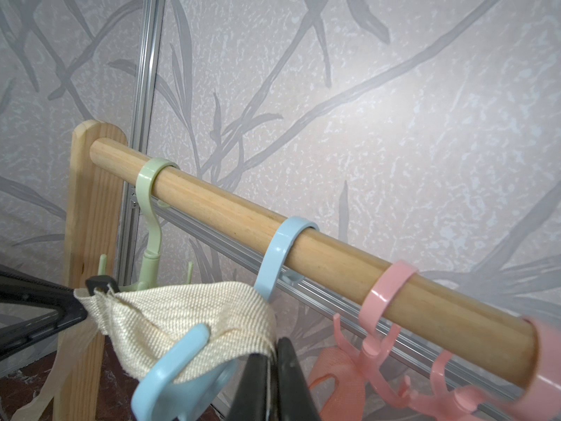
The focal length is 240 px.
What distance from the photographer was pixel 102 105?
1.810 feet

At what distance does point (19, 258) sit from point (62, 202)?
0.143 meters

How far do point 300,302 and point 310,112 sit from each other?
357 millimetres

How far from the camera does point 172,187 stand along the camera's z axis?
182 mm

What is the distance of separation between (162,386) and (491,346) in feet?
0.481

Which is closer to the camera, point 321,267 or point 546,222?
point 321,267

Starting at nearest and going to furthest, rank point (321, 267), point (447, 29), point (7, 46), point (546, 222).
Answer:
point (321, 267)
point (546, 222)
point (447, 29)
point (7, 46)

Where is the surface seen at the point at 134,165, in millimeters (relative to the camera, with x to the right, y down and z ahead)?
(-125, -36, 197)

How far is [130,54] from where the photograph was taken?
0.565m

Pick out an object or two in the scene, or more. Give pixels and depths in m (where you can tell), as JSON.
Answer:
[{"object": "cream strap", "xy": [189, 309]}, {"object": "blue hook", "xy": [174, 368], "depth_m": 0.093}]

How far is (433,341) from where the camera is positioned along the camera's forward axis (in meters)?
0.125

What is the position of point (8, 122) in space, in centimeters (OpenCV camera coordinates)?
(-52.0, -15.6, 42.9)

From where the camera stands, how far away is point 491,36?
0.330 metres

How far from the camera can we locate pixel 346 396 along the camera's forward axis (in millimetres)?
171

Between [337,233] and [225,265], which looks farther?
[225,265]

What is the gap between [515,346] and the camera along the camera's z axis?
4.36 inches

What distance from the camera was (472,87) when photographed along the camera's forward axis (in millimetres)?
345

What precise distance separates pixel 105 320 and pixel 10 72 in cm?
55.7
